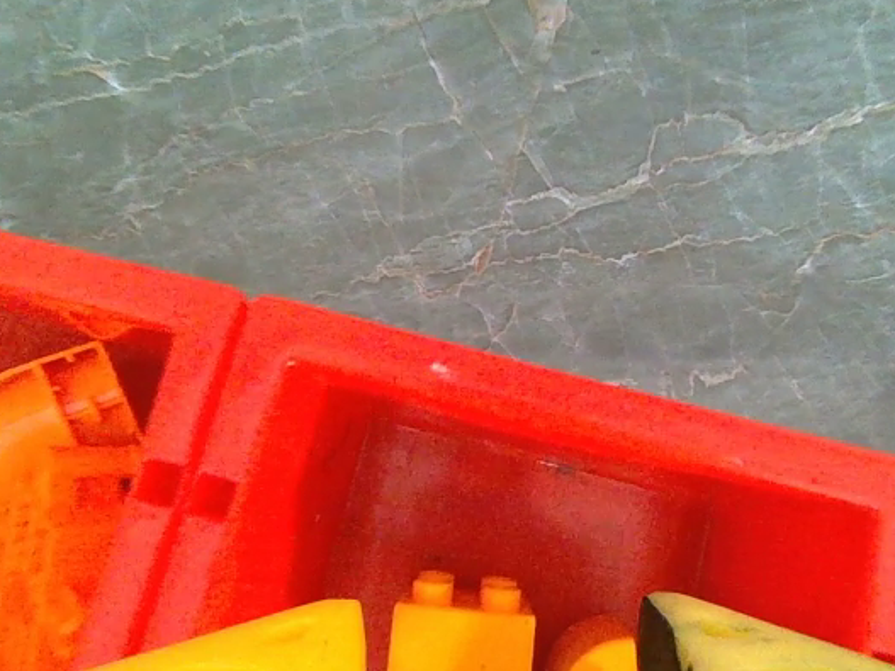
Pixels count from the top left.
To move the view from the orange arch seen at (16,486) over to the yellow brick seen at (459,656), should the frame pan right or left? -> Right
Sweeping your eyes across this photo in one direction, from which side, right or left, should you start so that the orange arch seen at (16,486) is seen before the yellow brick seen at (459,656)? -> Left
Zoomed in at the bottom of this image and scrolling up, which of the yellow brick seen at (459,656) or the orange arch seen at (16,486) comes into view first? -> The yellow brick
